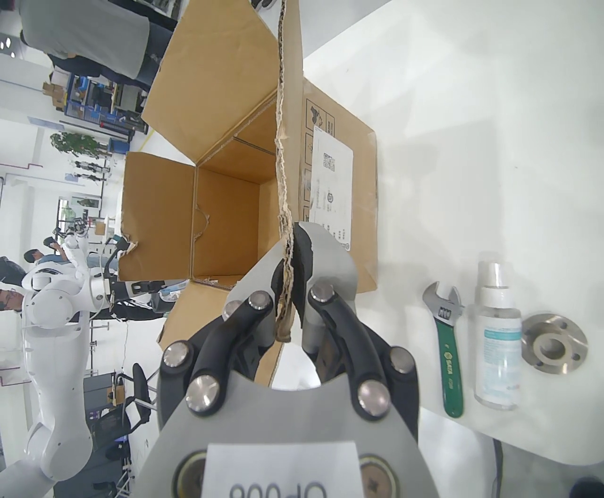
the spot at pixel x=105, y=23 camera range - 123.7 centimetres
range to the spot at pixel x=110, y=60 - 140.1 centimetres
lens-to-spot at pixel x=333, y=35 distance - 128.9 centimetres
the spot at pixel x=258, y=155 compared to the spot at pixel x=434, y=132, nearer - the spot at pixel x=434, y=132
